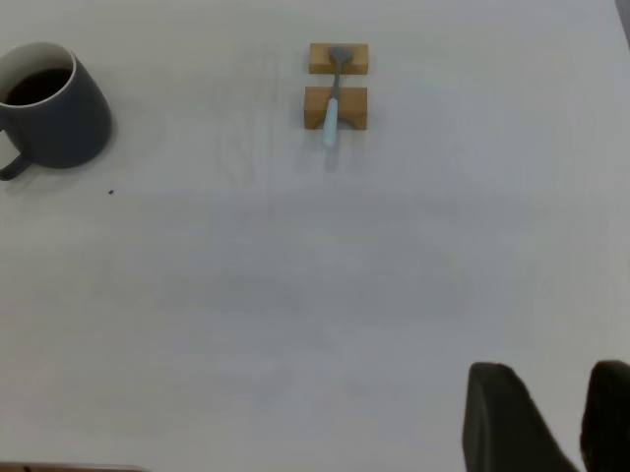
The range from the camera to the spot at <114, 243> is 21.0 inches.
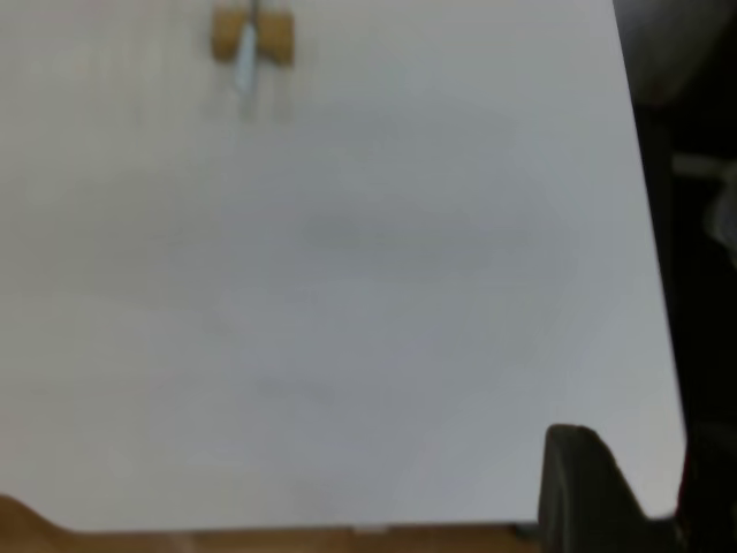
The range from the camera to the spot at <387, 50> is 22.6 inches.
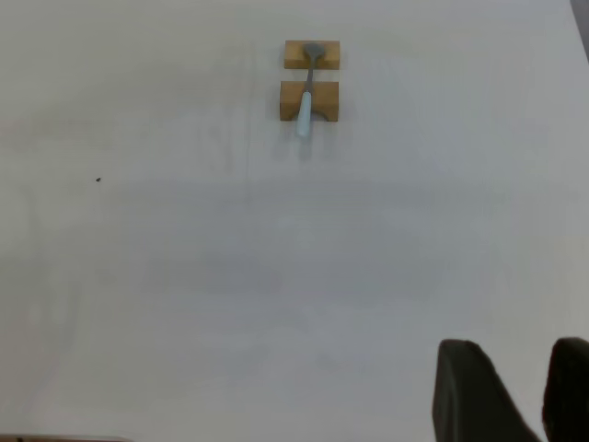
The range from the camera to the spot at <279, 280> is 19.8 inches.
